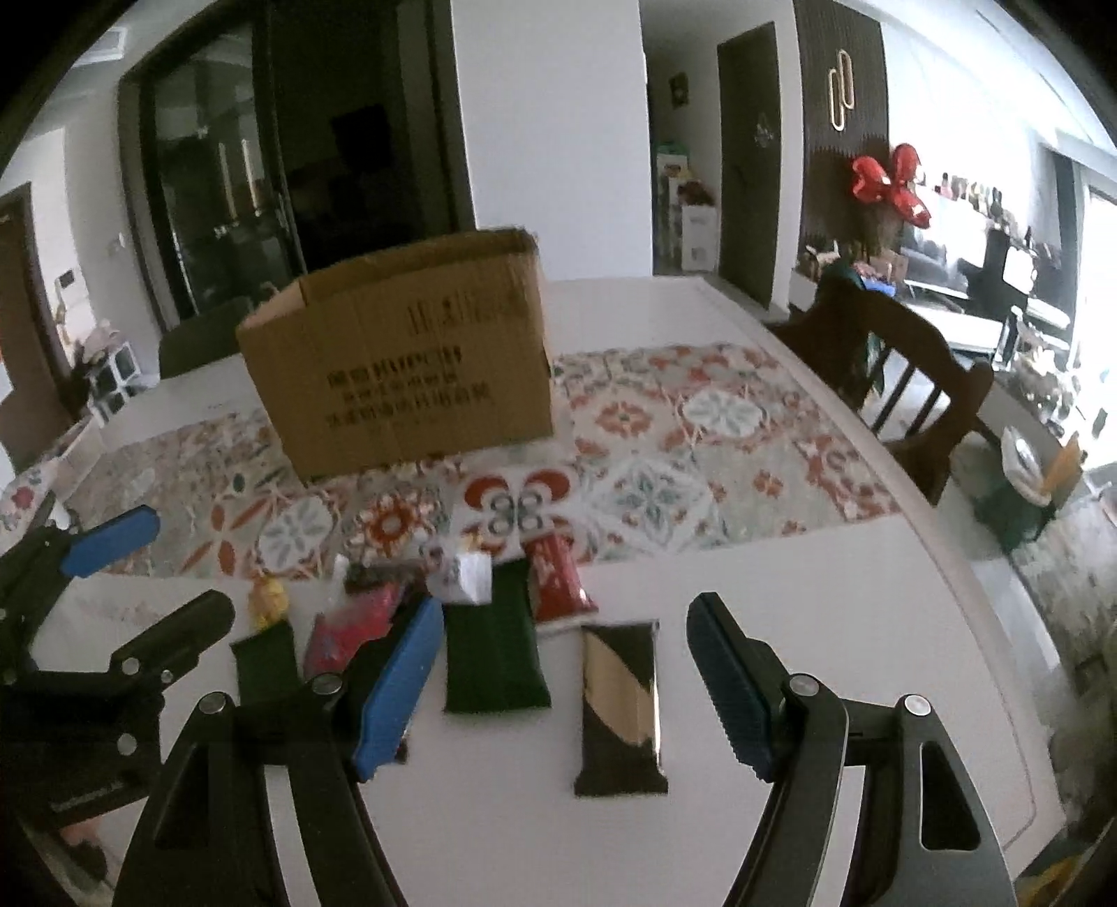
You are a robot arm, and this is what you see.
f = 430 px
Q: Out of the small red packet at <560, 603> and the box at <405, 354>, which is the smaller object in actual size?
A: The small red packet.
Q: Which vertical direction in the image is the dark green packet at <494, 672> from the box at <405, 354>? Answer up or down.
A: Down.
Q: Judging by the image, which way, down or up, should the small red packet at <560, 603> go to reach the box at <405, 354>?
A: Up.
